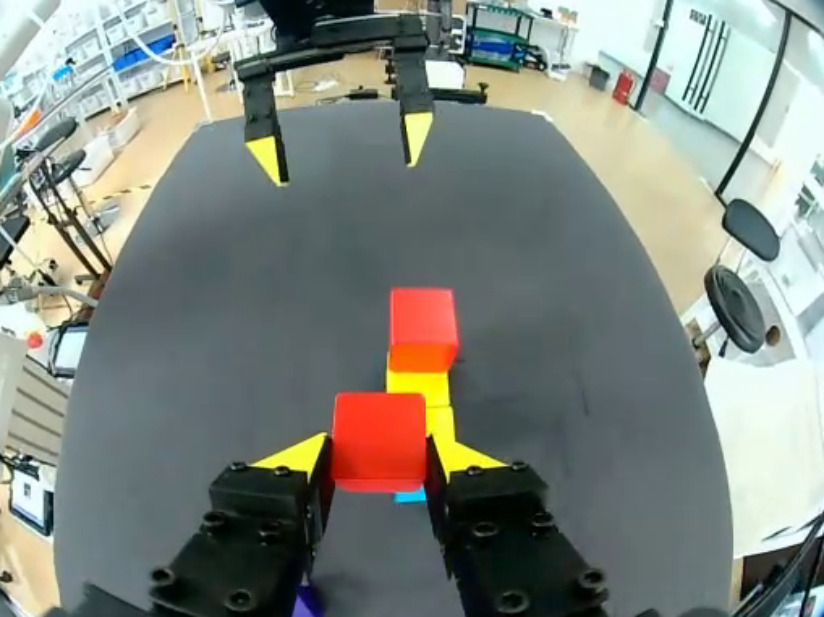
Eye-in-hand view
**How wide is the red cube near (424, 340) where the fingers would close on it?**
Roughly 1.1 inches.

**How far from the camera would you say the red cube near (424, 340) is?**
Roughly 5.7 inches.

